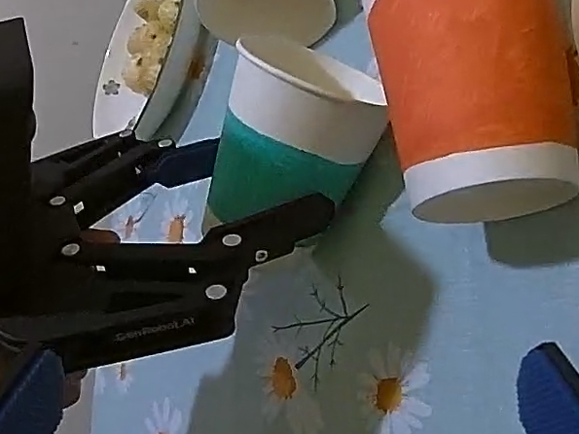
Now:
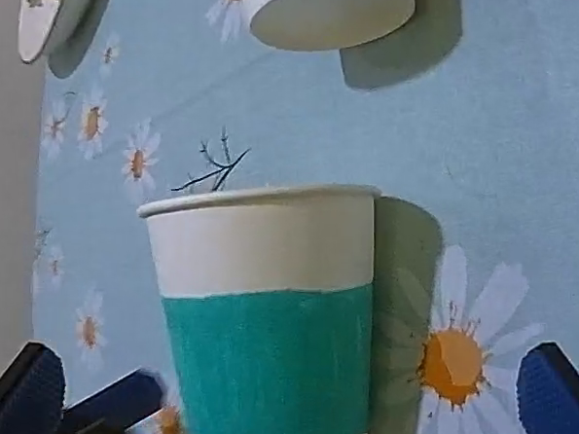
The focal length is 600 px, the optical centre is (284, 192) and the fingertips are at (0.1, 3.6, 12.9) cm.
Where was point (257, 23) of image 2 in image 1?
[422, 207]
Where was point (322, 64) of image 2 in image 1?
[464, 232]
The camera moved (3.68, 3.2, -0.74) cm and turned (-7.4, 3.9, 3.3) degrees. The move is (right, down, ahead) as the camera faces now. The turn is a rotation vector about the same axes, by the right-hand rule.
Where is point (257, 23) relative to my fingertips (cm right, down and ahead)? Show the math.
In image 1: (422, 207)
Lens distortion: small
Without the rotation = (422, 207) rotated by (7.4, -3.9, -3.3) degrees = (379, 123)
Disparity in x = 379 - 257 = 122 px
Pixels from centre = 379 - 284 = 95 px
Depth = (focal length * move right - pixels from centre * move ahead) / disparity = (600 * 3.68 - 95 * (-0.74)) / 122 = (2208 - (-70.3)) / 122 = 2278.3 / 122 = 18.7 cm
Right of the camera = (x - centre x) * depth / focal length = (257 - 284) * 18.7 / 600 = -0.8 cm
Down from the camera = (y - centre y) * depth / focal length = (23 - 192) * 18.7 / 600 = -5.3 cm
From the fingertips = (right, down, depth) - fingertips = (-0.8, -5.3, 18.7) - (0.1, 3.6, 12.9) = (-0.9, -8.9, 5.8) cm
Between the fingers? no
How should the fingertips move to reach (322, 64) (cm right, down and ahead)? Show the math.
In image 1: (464, 232)
Lens distortion: small
Without the rotation = (464, 232) rotated by (7.4, -3.9, -3.3) degrees = (420, 145)
Disparity in x = 420 - 322 = 98 px
Pixels from centre = 420 - 284 = 136 px
Depth = (focal length * move right - pixels from centre * move ahead) / disparity = (600 * 3.68 - 136 * (-0.74)) / 98 = (2208 - (-100.64)) / 98 = 2308.64 / 98 = 23.6 cm
Right of the camera = (x - centre x) * depth / focal length = (322 - 284) * 23.6 / 600 = 1.5 cm
Down from the camera = (y - centre y) * depth / focal length = (64 - 192) * 23.6 / 600 = -5.0 cm
From the fingertips = (right, down, depth) - fingertips = (1.5, -5.0, 23.6) - (0.1, 3.6, 12.9) = (1.4, -8.6, 10.7) cm
Between the fingers? no
